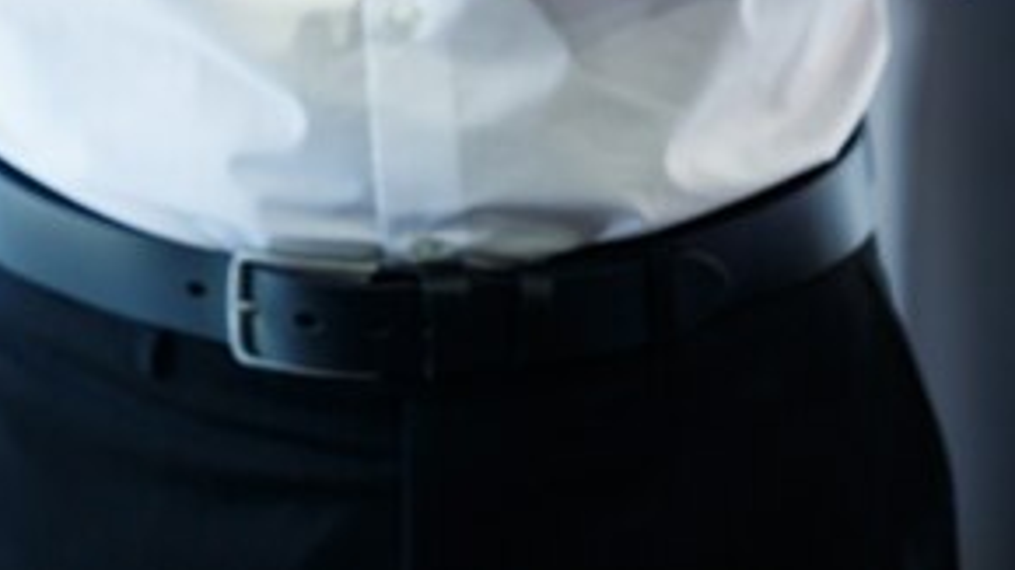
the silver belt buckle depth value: 100.3 cm
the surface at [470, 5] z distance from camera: 100.3 cm
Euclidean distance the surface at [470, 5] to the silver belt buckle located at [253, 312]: 12.5 cm
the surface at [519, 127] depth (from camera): 99.9 cm
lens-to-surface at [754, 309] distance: 102.3 cm
